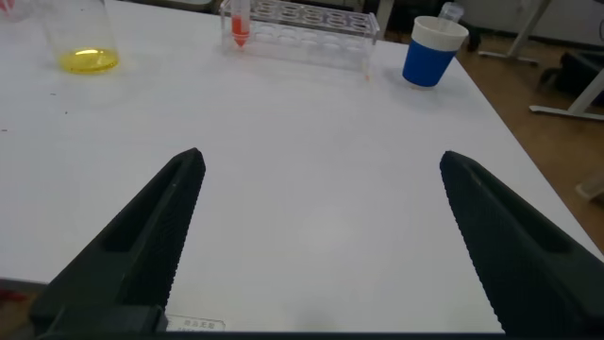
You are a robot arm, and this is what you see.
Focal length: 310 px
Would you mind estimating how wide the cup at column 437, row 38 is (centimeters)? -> 6.4 cm
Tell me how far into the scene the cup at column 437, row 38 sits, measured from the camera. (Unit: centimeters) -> 42.6 cm
